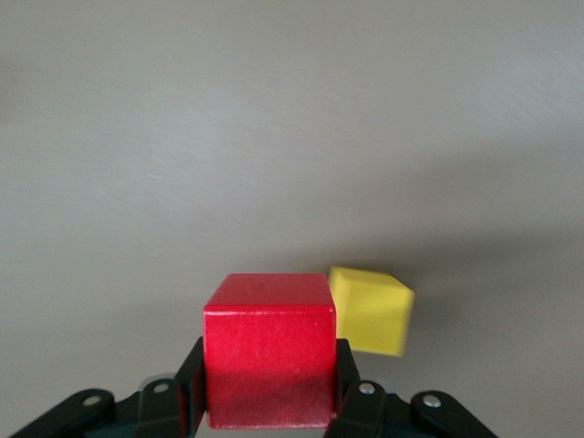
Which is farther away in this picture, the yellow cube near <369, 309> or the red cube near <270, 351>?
That would be the yellow cube.
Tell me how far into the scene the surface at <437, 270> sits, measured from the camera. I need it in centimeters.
About 29.7 cm from the camera.
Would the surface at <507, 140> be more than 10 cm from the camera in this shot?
Yes
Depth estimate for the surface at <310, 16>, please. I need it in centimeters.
The camera is 28.0 cm from the surface at <310, 16>.
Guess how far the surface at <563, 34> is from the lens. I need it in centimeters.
28.5 cm from the camera.
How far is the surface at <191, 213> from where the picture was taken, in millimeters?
I'd estimate 290 mm.
